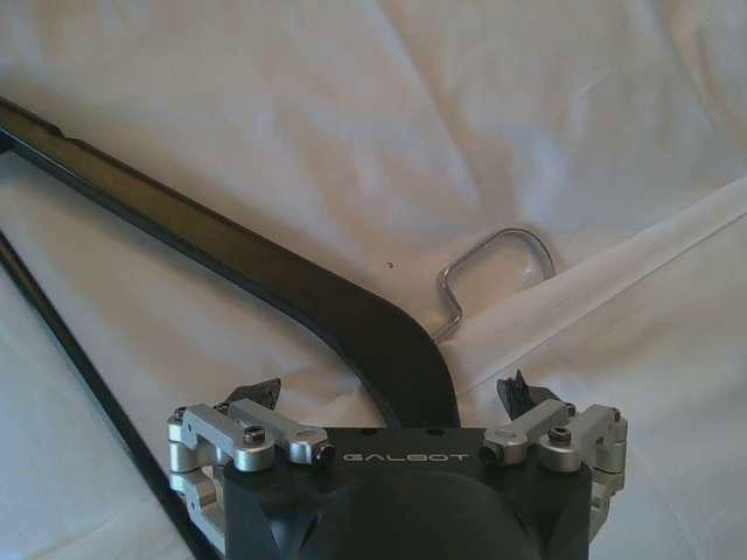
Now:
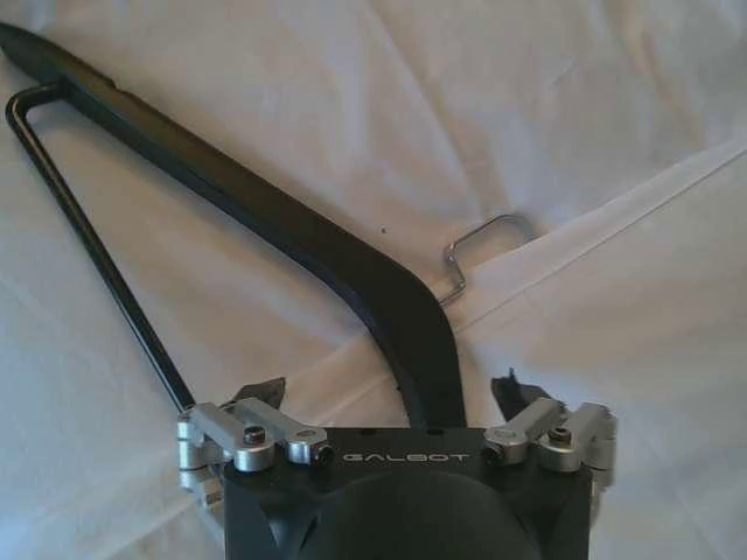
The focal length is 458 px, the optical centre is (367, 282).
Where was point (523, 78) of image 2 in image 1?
[552, 88]
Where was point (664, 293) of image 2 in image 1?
[703, 341]
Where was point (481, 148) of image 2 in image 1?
[499, 168]
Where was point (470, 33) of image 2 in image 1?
[493, 36]
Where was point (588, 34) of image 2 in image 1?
[631, 35]
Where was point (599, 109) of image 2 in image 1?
[638, 122]
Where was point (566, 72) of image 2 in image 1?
[602, 81]
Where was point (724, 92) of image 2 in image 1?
out of view
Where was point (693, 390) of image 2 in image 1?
[732, 456]
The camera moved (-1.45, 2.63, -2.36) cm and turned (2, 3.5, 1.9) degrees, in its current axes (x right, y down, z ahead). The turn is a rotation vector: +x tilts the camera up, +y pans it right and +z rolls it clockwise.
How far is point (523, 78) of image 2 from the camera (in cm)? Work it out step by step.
Same point in image 1: (552, 88)
Lens distortion: small
Without the rotation = (552, 88) rotated by (-2, -3.5, -1.9) degrees = (512, 105)
Shift in y = 105 − 78 = 27 px
Pixels from centre = 105 − 282 = -177 px
Depth = (focal length × move down − pixels from centre × move ahead) ÷ shift = (458 × 2.63 − (-177) × (-2.36)) ÷ 27 = (1204.54 − 417.72) ÷ 27 = 786.82 ÷ 27 = 29.1 cm
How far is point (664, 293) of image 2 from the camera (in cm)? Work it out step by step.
Same point in image 1: (703, 341)
Lens distortion: small
Without the rotation = (703, 341) rotated by (-2, -3.5, -1.9) degrees = (665, 344)
Shift in y = 344 − 293 = 51 px
Pixels from centre = 344 − 282 = 62 px
Depth = (focal length × move down − pixels from centre × move ahead) ÷ shift = (458 × 2.63 − 62 × (-2.36)) ÷ 51 = (1204.54 − (-146.32)) ÷ 51 = 1350.86 ÷ 51 = 26.5 cm
